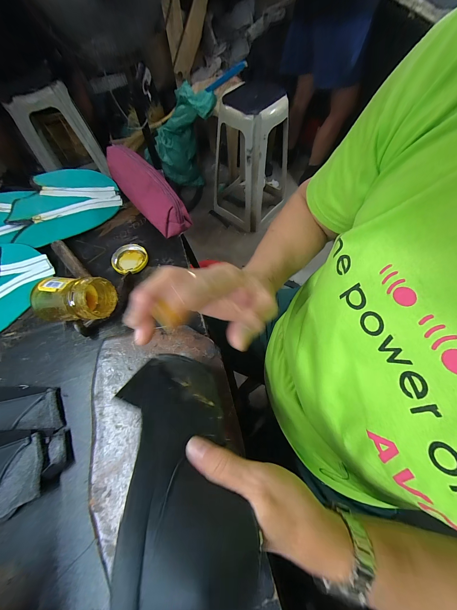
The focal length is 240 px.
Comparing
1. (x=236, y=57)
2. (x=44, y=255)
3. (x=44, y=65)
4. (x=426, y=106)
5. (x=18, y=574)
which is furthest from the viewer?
(x=236, y=57)

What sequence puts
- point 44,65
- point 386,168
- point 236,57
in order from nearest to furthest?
point 386,168
point 44,65
point 236,57

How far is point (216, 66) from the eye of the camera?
1364 millimetres

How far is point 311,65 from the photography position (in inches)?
40.72

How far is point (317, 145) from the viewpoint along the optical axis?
1.312m

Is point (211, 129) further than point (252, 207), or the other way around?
point (211, 129)

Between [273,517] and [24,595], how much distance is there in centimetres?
29.5

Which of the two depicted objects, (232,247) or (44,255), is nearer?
(44,255)

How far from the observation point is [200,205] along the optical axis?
1434 mm

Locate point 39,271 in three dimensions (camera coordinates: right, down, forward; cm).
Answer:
(-32.0, -5.6, 39.7)

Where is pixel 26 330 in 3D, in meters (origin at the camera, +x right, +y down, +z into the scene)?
(-0.310, 0.039, 0.362)

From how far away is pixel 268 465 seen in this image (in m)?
0.183

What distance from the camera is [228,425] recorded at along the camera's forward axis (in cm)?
28.4

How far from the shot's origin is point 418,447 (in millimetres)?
170

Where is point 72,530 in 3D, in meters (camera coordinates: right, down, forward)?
(-0.173, 0.250, 0.261)

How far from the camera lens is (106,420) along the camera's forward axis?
28.9 cm

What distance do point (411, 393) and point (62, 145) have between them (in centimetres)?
225.8

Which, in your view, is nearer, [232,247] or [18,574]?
[18,574]

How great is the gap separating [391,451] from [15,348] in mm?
479

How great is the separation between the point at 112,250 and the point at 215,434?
360 millimetres

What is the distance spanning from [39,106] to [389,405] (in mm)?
1689

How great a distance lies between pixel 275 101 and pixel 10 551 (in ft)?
4.262

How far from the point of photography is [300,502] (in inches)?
6.65
